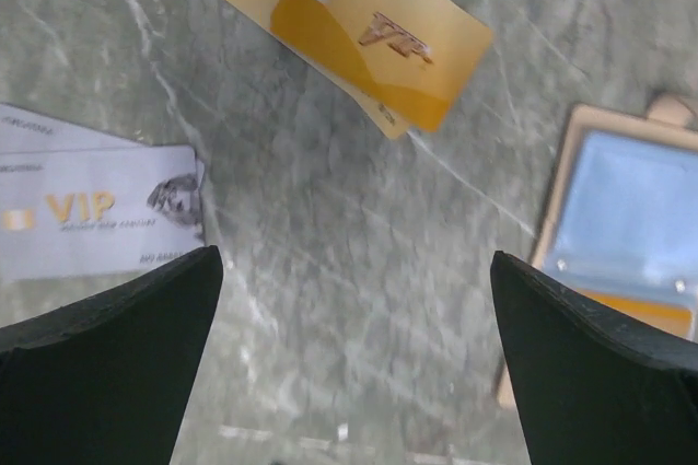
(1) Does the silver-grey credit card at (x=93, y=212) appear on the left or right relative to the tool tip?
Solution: Left
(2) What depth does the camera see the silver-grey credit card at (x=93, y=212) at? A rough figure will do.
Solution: 20 cm
